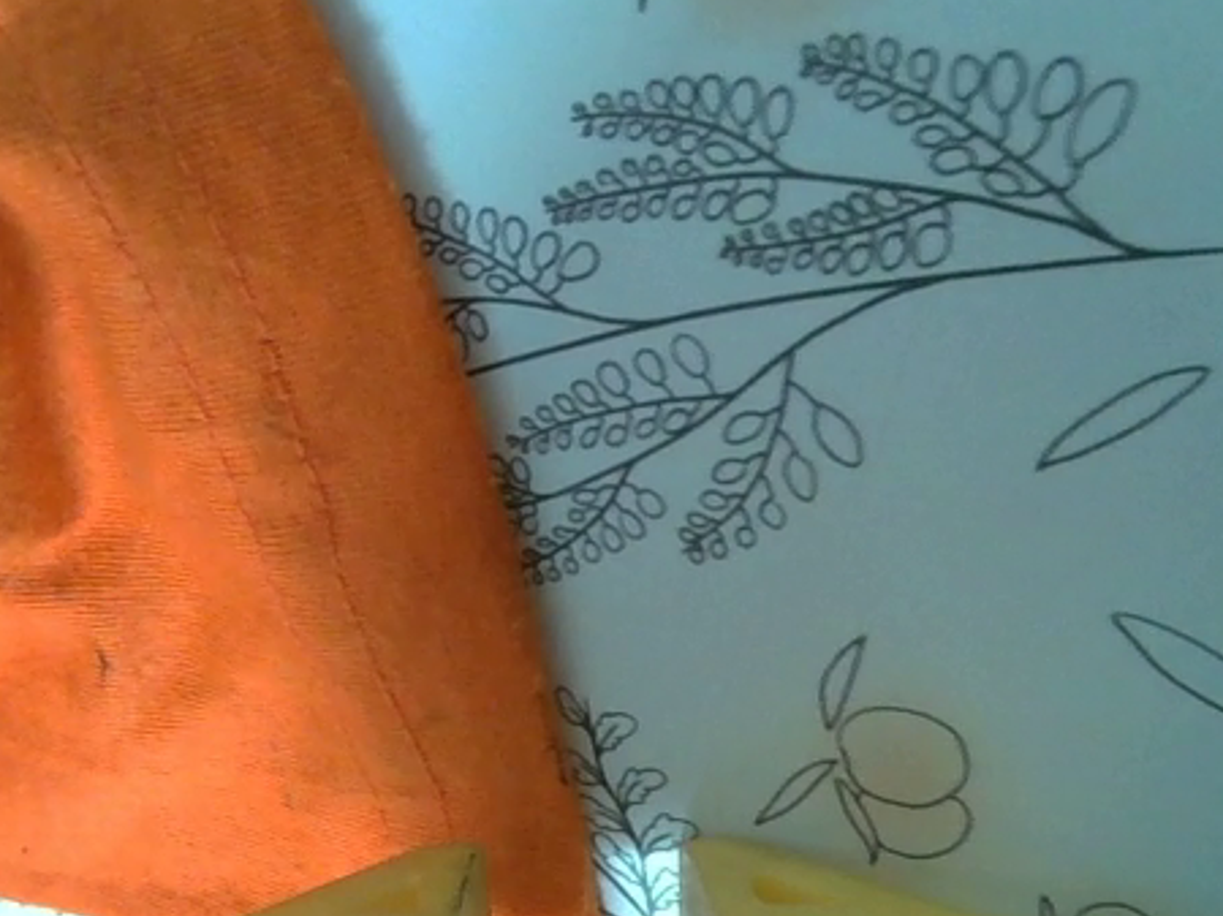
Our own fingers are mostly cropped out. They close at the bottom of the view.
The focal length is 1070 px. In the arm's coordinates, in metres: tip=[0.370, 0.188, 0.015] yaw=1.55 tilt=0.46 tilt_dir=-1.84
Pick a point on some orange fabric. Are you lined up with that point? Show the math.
Orange fabric: pixel (112, 607)
Spot straight below the gripper: (584, 886)
Gap right in the image: about -0.046 m
Gap up in the image: about 0.020 m
Image right, in the arm's axes = (cos(yaw), sin(yaw)) = (cos(1.55), sin(1.55)) = (0.021, 1.000)
Image up, in the arm's axes = (-sin(yaw), cos(yaw)) = (-1.000, 0.021)
Move = gap right * image right + gap up * image up = -0.046 * (0.021, 1.000) + 0.020 * (-1.000, 0.021) = (-0.021, -0.046) m
New position = tip + move = (0.370, 0.188) + (-0.021, -0.046) = (0.349, 0.142) m
Distance to move = sqrt((-0.021)^2 + (-0.046)^2) = 0.051 m
Lined up (within 0.02 m)? 0.051 >= 0.02, so no
